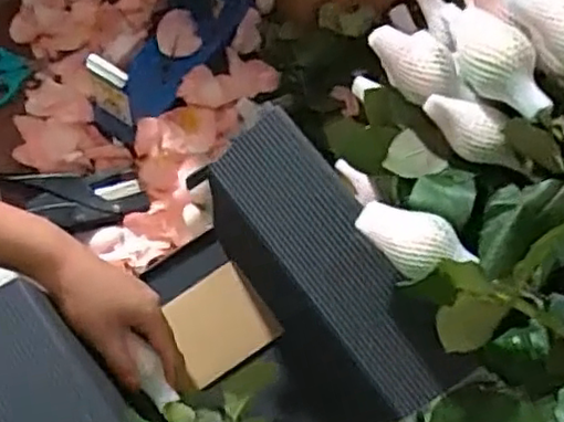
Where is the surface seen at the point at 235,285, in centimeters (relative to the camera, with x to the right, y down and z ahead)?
(-4.2, 6.6, 62.4)

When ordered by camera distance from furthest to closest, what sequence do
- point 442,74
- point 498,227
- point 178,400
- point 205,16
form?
point 205,16
point 178,400
point 442,74
point 498,227

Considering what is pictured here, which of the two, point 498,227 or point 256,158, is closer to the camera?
point 498,227

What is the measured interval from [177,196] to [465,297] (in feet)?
1.08

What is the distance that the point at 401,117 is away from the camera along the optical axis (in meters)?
0.49

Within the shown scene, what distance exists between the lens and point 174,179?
0.66 m

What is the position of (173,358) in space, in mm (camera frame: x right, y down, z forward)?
(-89, 121, 566)

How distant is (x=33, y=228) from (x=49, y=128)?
0.20 m

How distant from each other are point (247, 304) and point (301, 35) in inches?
10.86

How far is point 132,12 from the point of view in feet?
2.41

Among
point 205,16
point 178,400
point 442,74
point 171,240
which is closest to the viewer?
point 442,74

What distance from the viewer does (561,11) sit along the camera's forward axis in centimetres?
38.4

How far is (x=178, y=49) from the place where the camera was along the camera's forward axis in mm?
710

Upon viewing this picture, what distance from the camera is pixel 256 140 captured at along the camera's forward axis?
19.20 inches

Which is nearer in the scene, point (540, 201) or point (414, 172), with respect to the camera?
point (540, 201)

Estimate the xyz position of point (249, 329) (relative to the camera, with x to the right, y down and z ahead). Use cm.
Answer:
(-2.9, 10.5, 61.7)

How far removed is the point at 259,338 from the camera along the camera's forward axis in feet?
2.02

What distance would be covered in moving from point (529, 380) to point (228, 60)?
0.43 m

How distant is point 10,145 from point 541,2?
50.1 centimetres

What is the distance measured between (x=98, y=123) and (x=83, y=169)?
0.154 ft

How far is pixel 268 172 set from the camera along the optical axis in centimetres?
49.2

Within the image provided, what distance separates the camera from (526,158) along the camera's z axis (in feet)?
1.42

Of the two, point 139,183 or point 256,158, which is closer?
point 256,158
